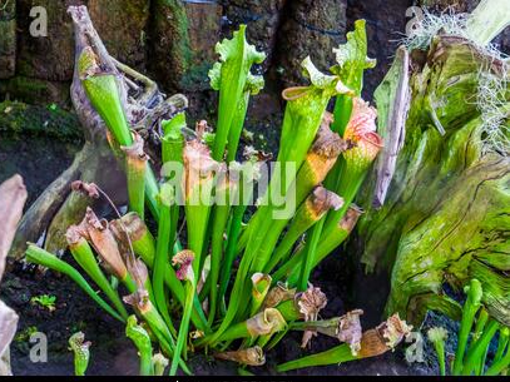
estimated depth of the green stem at (x=163, y=253): 153 cm
gripper opening for the green leaf at (x=232, y=82): 7 cm
the carnivorous plant cluster at (x=211, y=231) width estimate: 57 cm
the green leaf at (x=232, y=82) / the green stem at (x=163, y=253) distance: 25 cm
